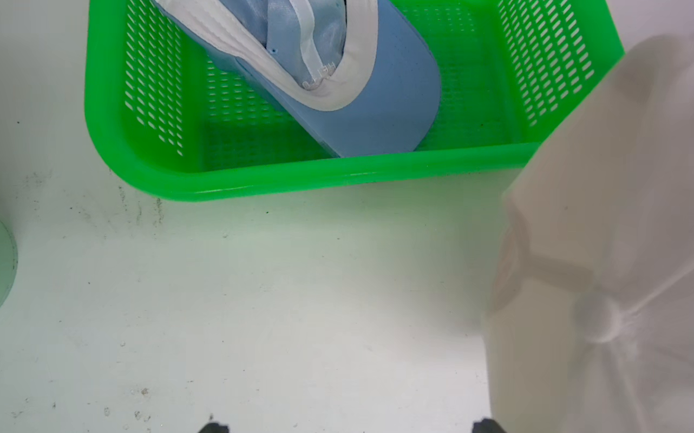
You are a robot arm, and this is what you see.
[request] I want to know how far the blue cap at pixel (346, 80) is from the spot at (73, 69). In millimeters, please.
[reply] Roughly 249 millimetres in a straight line.
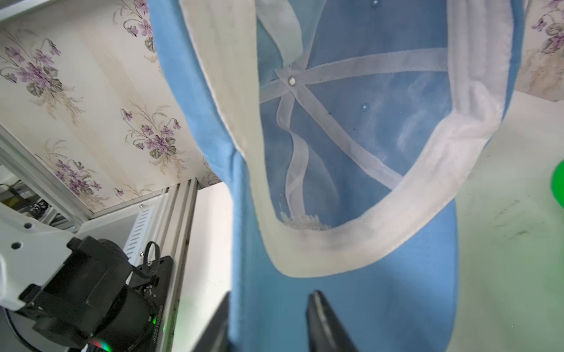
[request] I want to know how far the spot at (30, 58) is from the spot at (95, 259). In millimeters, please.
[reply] Roughly 388 millimetres in a straight line.
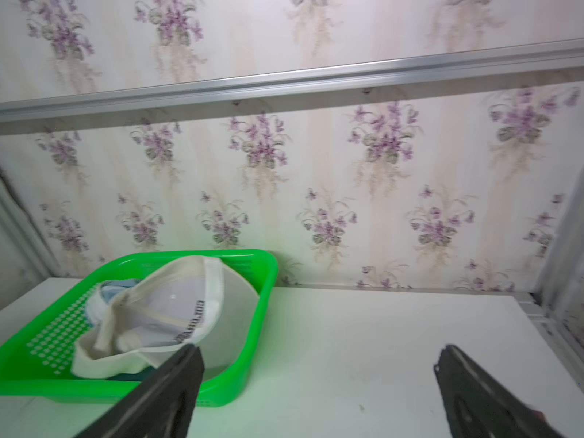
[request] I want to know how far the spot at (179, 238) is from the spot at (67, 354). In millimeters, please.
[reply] Roughly 259 millimetres in a straight line.
